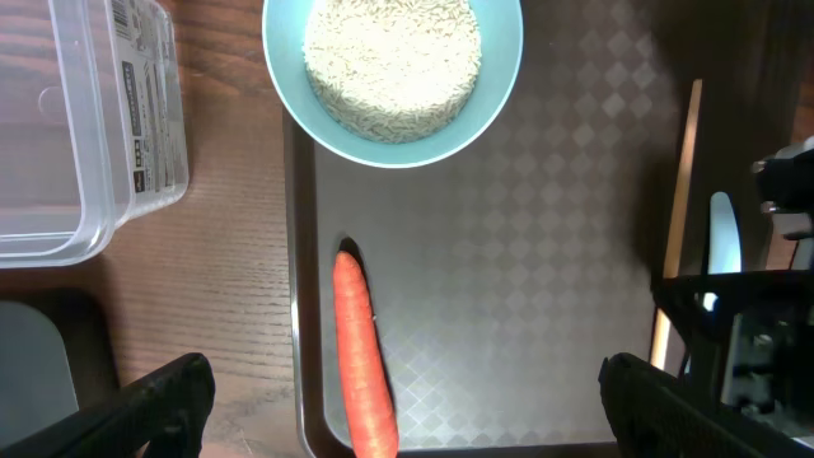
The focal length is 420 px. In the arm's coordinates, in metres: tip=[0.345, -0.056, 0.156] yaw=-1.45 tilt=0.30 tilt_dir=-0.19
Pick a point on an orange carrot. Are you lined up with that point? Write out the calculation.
Orange carrot: pixel (369, 402)
Going straight down, the gripper lands at: (383, 238)
Offset right in the image ≈ -0.009 m
Offset up in the image ≈ -0.098 m
Image right, in the arm's axes = (cos(yaw), sin(yaw)) = (cos(-1.45), sin(-1.45)) = (0.121, -0.993)
Image up, in the arm's axes = (-sin(yaw), cos(yaw)) = (0.993, 0.121)
Move = offset right · image right + offset up · image up = -0.009 · (0.121, -0.993) + (-0.098) · (0.993, 0.121) = (-0.098, -0.003) m
Goal = tip + move = (0.345, -0.056) + (-0.098, -0.003) = (0.247, -0.059) m
Length of the move = √((-0.098)² + (-0.003)²) = 0.098 m
Lined up (within 0.02 m)? 0.098 ≥ 0.02, so no
